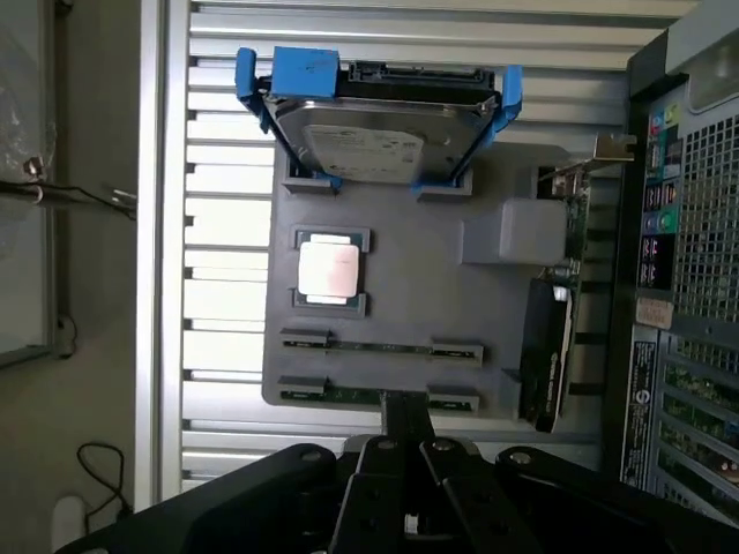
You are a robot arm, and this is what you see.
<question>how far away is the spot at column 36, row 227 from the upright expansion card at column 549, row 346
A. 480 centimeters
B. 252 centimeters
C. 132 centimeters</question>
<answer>C.</answer>
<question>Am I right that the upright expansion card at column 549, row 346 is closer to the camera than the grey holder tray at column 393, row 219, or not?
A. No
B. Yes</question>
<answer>B.</answer>
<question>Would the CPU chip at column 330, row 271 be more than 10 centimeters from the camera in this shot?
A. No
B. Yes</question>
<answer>B.</answer>
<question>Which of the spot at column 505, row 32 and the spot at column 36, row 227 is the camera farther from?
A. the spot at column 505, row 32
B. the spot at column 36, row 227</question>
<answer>B.</answer>
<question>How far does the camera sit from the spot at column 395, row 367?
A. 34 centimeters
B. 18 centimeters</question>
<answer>A.</answer>
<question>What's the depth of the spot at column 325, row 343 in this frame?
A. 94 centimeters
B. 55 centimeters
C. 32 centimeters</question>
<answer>C.</answer>
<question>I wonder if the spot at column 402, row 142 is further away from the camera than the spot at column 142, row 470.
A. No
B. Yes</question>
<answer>A.</answer>
